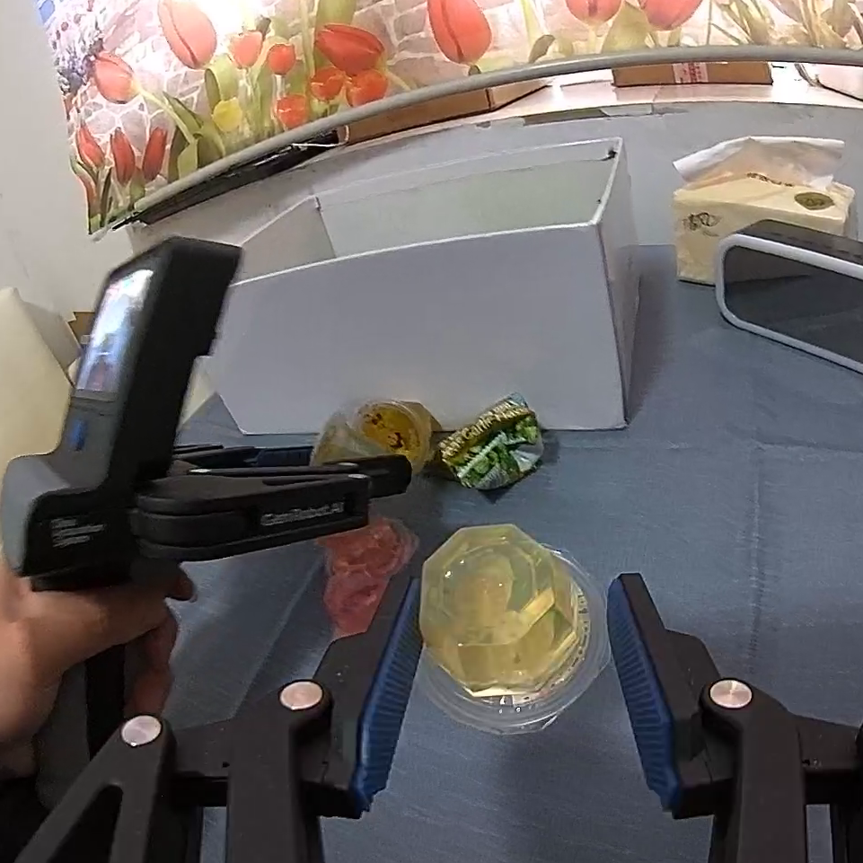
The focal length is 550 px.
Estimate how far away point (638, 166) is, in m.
0.52
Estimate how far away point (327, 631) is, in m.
0.24
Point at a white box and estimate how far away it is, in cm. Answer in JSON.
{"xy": [448, 287], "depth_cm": 26.6}
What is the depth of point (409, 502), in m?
0.30
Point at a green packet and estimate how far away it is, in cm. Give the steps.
Position in the image: (488, 453)
Endpoints: (454, 476), (537, 421)
Size in pixels = √((537 − 454)² + (476 − 421)²) = 100 px
Actual size ≈ 5.0 cm
Depth = focal length × actual size ÷ size in pixels = 550 × 5.0 ÷ 100 = 27.5 cm
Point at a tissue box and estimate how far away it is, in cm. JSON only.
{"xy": [712, 210], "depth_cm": 36.3}
